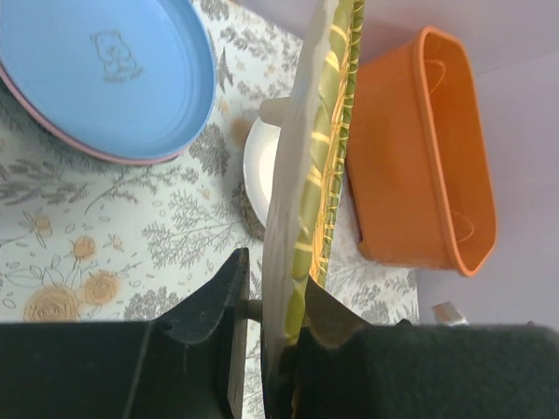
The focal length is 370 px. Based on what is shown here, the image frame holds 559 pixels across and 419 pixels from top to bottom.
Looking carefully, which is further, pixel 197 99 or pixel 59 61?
pixel 197 99

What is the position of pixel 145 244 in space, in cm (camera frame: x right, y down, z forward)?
(-13.1, 3.5, 35.2)

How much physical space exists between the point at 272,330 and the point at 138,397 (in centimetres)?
6.1

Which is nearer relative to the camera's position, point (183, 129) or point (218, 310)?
point (218, 310)

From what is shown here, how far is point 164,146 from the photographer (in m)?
0.337

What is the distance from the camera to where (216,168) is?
430 mm

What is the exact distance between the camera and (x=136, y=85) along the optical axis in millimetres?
335

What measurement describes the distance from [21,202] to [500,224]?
2.655ft

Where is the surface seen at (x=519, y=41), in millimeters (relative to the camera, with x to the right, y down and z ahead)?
(425, -298, 658)

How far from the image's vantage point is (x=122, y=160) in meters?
0.295

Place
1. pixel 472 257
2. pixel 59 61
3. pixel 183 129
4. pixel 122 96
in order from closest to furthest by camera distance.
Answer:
pixel 59 61
pixel 122 96
pixel 183 129
pixel 472 257

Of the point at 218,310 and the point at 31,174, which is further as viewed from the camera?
the point at 31,174

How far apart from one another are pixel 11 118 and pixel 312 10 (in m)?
0.421

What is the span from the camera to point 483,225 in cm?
71.7

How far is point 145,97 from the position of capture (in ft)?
1.115

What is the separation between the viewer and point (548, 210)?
70.4 cm

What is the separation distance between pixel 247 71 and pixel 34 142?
0.283 m

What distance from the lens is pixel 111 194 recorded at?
33.3cm

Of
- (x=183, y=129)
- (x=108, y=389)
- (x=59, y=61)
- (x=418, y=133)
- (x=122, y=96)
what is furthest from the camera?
(x=418, y=133)

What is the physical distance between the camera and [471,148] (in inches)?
28.25

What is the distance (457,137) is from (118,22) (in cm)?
64.0

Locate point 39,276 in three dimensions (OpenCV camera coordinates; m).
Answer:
(-0.191, 0.053, 0.282)

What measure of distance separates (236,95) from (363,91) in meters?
0.218
